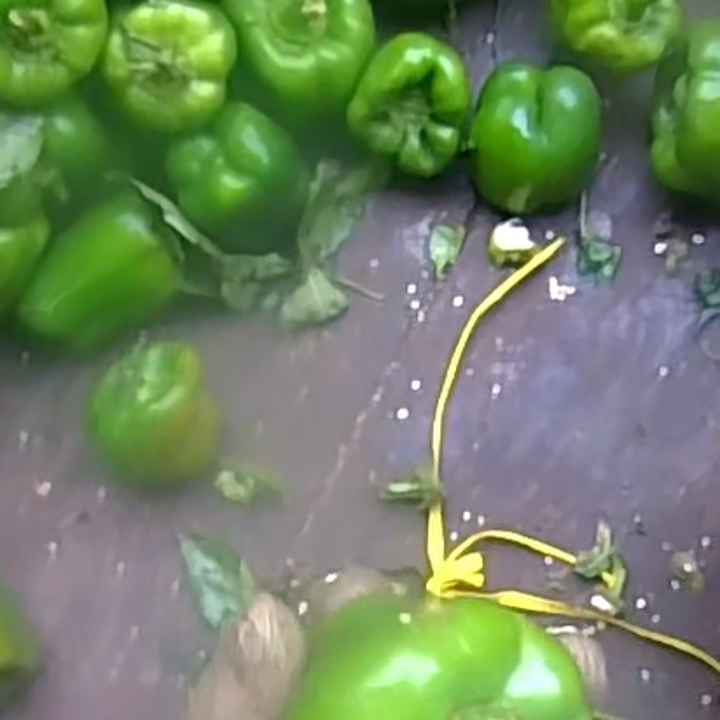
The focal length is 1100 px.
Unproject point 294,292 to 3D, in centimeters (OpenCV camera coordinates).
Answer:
(-3.6, -3.7, 61.3)

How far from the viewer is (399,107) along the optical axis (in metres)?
0.59

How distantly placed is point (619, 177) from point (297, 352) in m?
0.20

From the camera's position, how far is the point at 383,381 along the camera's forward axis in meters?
0.61

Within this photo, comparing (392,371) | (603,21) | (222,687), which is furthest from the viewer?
(392,371)

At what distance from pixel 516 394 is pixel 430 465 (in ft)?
0.20

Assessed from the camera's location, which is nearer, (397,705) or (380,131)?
(397,705)

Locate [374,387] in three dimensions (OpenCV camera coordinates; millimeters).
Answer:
(8, 15, 607)

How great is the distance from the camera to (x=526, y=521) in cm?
57.9

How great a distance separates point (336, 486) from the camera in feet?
1.97

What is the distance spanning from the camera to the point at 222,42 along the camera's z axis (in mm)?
548

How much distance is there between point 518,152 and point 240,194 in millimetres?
141

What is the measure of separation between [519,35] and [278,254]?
0.19 m

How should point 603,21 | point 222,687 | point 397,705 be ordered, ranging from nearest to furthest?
point 397,705
point 222,687
point 603,21

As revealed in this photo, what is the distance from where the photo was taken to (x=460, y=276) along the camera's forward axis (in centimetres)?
61.2

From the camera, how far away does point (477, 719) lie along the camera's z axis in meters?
0.23

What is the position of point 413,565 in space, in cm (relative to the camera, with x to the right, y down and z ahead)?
(2.8, 10.9, 57.6)

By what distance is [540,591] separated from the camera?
56.7 cm

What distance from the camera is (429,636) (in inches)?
9.03

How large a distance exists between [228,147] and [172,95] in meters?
0.04

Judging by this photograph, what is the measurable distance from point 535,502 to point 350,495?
0.329 ft

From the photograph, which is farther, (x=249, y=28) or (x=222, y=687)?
(x=249, y=28)

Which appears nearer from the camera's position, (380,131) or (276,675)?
(276,675)
